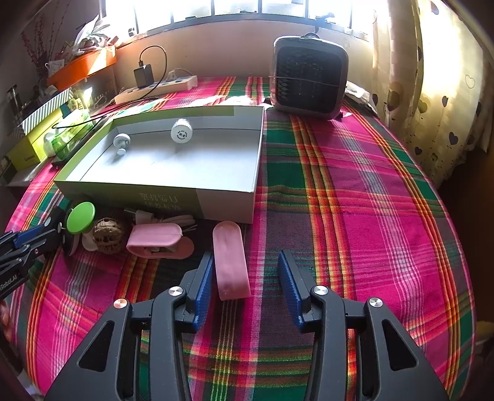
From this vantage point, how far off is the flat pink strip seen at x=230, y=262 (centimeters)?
The flat pink strip seen at x=230, y=262 sits about 10.5 cm away.
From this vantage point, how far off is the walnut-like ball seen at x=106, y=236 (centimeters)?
The walnut-like ball seen at x=106, y=236 sits about 11.3 cm away.
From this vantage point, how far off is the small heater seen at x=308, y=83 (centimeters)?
The small heater seen at x=308, y=83 sits about 21.8 cm away.
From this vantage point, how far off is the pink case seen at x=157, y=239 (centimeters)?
The pink case seen at x=157, y=239 sits about 11.1 cm away.
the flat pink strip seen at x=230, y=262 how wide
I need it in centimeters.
Probably around 1.8 cm.
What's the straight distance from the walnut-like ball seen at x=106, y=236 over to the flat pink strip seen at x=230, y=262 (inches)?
Roughly 3.8 in.
